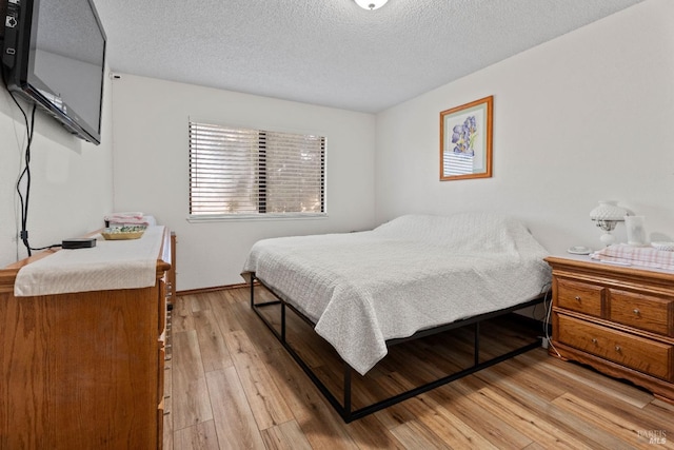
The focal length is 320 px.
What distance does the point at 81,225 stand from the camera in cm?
202

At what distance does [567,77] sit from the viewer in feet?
8.37

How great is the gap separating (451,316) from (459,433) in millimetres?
591

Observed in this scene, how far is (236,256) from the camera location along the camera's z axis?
3.95m

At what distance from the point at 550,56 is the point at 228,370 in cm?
345

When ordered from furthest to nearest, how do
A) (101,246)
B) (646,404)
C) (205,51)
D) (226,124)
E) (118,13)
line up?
(226,124), (205,51), (118,13), (646,404), (101,246)

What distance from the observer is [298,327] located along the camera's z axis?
2.79 metres

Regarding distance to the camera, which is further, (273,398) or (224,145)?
(224,145)

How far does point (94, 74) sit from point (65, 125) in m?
0.52

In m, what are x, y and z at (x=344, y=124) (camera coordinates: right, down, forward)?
(0.11, -1.44, 4.61)

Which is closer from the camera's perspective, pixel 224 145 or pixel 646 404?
pixel 646 404

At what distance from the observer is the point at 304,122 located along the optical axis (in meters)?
4.28

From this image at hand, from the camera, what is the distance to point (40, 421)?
3.15 feet

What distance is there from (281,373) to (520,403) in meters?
1.38

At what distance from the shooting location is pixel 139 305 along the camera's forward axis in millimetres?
1050

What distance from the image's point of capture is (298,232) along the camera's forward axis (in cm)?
432

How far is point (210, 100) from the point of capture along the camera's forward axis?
3.71 m

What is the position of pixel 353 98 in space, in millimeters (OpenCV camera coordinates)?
(208, -1609, 4070)

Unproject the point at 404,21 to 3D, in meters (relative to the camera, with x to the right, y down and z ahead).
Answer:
(0.50, -1.50, 2.35)

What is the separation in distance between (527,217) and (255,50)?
2.81m

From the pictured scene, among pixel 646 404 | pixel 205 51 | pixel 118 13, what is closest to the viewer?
pixel 646 404

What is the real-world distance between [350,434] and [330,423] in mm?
124

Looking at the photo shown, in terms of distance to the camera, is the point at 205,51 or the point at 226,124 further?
the point at 226,124
